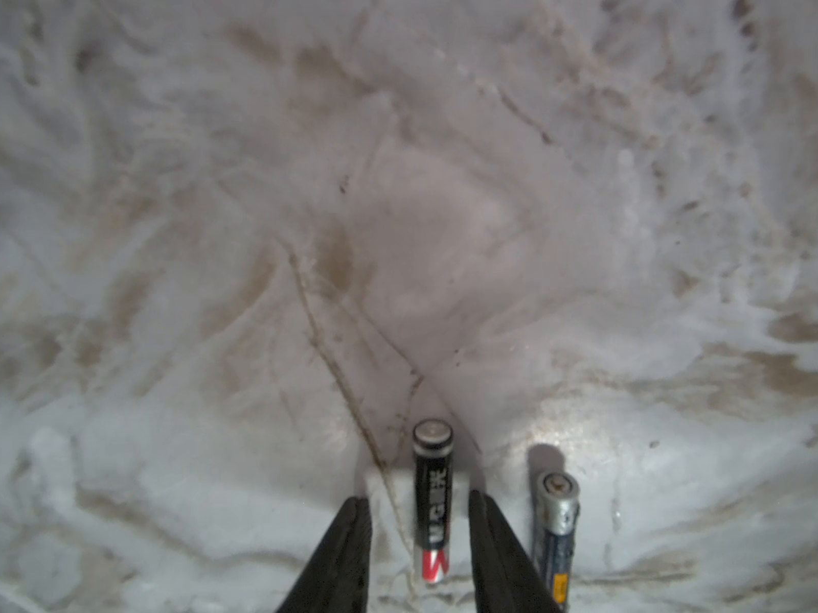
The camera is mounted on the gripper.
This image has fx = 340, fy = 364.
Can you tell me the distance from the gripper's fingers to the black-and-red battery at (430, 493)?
16 mm
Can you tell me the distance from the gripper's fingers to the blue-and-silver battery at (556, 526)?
35 mm
